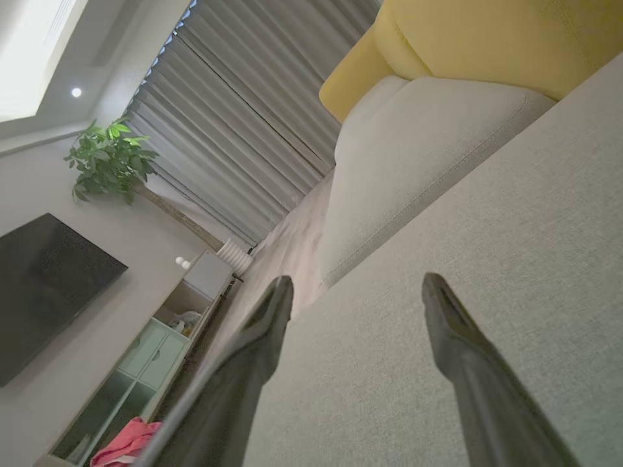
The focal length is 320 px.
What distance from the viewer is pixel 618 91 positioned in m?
0.271

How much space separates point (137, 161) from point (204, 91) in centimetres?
105.4

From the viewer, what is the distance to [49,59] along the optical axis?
2815mm

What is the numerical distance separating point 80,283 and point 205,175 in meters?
1.945

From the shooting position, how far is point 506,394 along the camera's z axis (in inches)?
2.30

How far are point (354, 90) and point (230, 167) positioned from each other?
1.863 metres

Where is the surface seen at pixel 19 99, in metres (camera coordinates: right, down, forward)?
(-2.325, -1.069, 2.844)

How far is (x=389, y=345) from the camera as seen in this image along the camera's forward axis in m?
0.276

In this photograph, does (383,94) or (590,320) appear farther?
(383,94)

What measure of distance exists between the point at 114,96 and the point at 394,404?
4.468m

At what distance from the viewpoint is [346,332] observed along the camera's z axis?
35.1 centimetres

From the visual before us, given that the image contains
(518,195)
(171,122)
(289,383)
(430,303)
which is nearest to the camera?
(430,303)

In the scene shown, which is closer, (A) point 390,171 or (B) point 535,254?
(B) point 535,254

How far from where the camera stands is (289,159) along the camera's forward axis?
3899mm

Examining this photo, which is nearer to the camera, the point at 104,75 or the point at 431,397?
the point at 431,397

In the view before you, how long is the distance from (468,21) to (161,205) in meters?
3.426

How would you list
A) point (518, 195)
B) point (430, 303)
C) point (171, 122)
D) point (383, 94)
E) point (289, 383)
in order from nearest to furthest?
point (430, 303)
point (518, 195)
point (289, 383)
point (383, 94)
point (171, 122)

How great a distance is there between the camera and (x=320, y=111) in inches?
143.02

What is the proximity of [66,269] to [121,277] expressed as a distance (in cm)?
42.1

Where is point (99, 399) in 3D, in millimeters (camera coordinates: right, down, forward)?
(-1337, 1054, 2086)

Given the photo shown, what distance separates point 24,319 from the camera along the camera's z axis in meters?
2.137

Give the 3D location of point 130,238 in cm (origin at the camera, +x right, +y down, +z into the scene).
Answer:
(-169.6, 5.5, 325.4)

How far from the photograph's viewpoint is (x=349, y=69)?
2.696 meters
